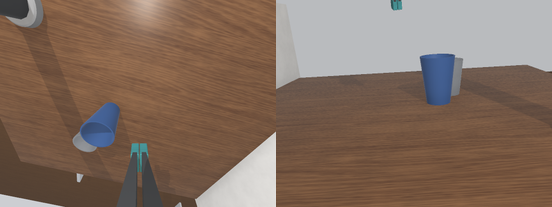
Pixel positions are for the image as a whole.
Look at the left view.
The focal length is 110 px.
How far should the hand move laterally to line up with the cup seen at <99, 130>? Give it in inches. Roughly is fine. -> 4 in to the left
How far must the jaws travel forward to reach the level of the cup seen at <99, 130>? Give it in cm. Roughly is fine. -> 18 cm
